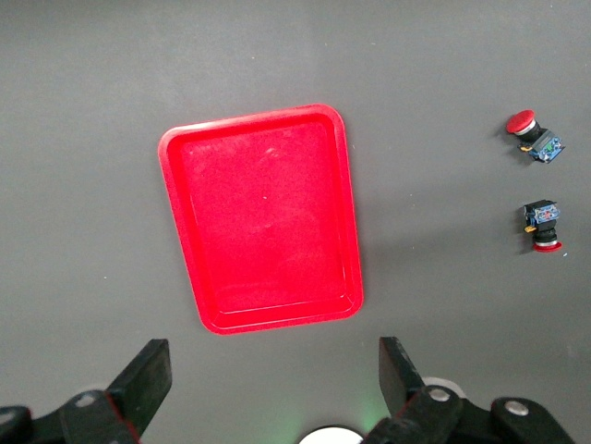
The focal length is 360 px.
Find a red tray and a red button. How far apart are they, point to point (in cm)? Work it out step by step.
Red tray: pixel (259, 182), depth: about 54.3 cm
Red button: pixel (522, 119), depth: about 50.3 cm
Difference in the image plane: about 38.5 cm
Depth difference = 54.3 - 50.3 = 4.0 cm
Straight-line distance = sqrt(difference in the image plane^2 + depth difference^2) = sqrt(38.5^2 + 4.0^2) = 38.7 cm
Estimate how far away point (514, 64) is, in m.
0.501
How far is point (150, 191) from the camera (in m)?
0.547
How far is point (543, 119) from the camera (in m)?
0.523
